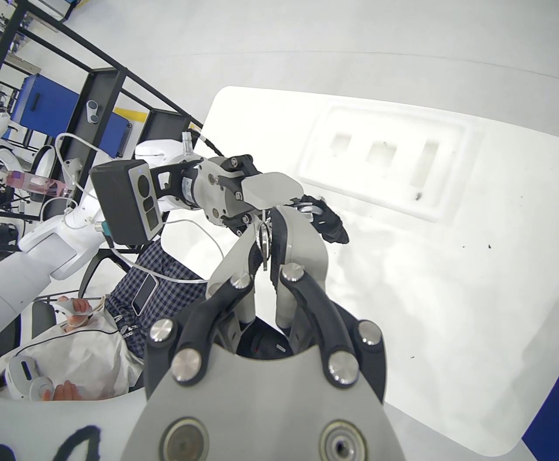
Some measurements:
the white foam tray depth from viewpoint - 43.4 cm
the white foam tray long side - 32.4 cm
